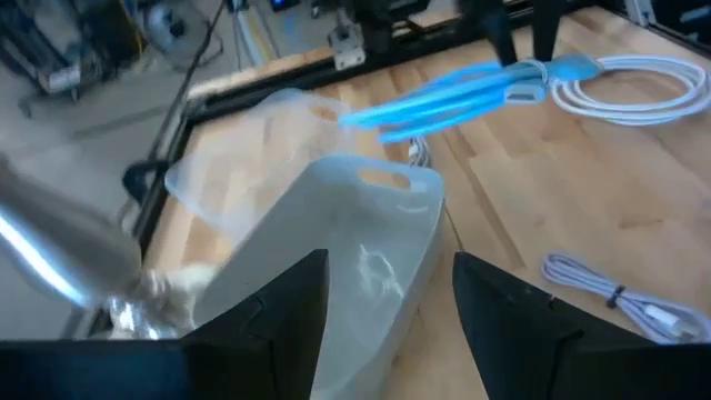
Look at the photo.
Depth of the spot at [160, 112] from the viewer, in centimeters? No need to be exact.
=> 297
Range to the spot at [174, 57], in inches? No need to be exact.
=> 137
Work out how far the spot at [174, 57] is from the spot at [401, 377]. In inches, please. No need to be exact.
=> 158
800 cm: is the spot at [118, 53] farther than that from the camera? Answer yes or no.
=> No
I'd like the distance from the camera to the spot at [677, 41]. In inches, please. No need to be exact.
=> 19
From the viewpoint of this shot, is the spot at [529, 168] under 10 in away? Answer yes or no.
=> No
